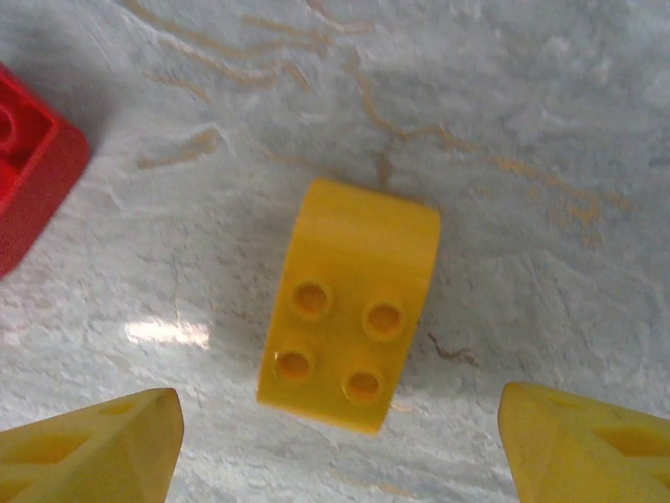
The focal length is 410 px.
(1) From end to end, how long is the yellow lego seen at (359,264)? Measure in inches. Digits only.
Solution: 2.1
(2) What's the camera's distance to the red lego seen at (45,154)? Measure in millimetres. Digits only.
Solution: 93
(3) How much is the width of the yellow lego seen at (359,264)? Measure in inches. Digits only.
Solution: 1.2
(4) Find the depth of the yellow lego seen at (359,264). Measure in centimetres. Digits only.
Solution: 8.7
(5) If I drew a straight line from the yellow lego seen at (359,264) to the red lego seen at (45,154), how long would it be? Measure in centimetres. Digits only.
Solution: 7.6
